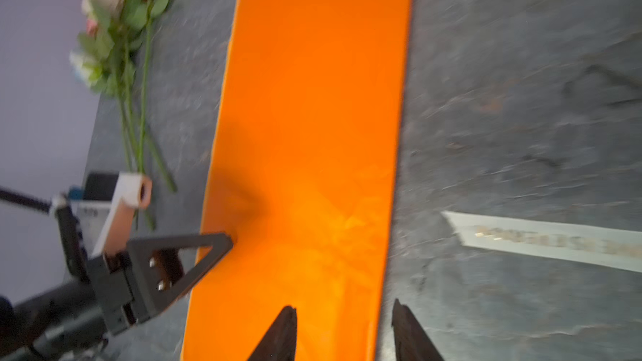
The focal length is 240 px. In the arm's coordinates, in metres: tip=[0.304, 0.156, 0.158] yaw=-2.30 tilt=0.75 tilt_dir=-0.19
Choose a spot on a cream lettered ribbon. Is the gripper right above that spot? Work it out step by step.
Cream lettered ribbon: at (616, 254)
Going straight down, the gripper lands at: (410, 262)
Gap right in the image ≈ 0.142 m
Gap up in the image ≈ 0.013 m
Image right, in the arm's axes = (cos(yaw), sin(yaw)) = (cos(-2.30), sin(-2.30)) = (-0.666, -0.746)
Image up, in the arm's axes = (-sin(yaw), cos(yaw)) = (0.746, -0.666)
Move = gap right * image right + gap up * image up = 0.142 * (-0.666, -0.746) + 0.013 * (0.746, -0.666) = (-0.085, -0.115) m
New position = tip + move = (0.304, 0.156) + (-0.085, -0.115) = (0.219, 0.041) m
Length of the move = sqrt((-0.085)^2 + (-0.115)^2) = 0.143 m
Lined up (within 0.02 m)? 0.143 >= 0.02, so no
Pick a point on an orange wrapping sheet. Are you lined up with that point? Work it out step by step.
Orange wrapping sheet: at (301, 187)
Going straight down, the gripper lands at: (410, 262)
Gap right in the image ≈ -0.123 m
Gap up in the image ≈ 0.073 m
Image right, in the arm's axes = (cos(yaw), sin(yaw)) = (cos(-2.30), sin(-2.30)) = (-0.666, -0.746)
Image up, in the arm's axes = (-sin(yaw), cos(yaw)) = (0.746, -0.666)
Move = gap right * image right + gap up * image up = -0.123 * (-0.666, -0.746) + 0.073 * (0.746, -0.666) = (0.136, 0.043) m
New position = tip + move = (0.304, 0.156) + (0.136, 0.043) = (0.440, 0.199) m
Length of the move = sqrt(0.136^2 + 0.043^2) = 0.143 m
Lined up (within 0.02 m)? 0.143 >= 0.02, so no
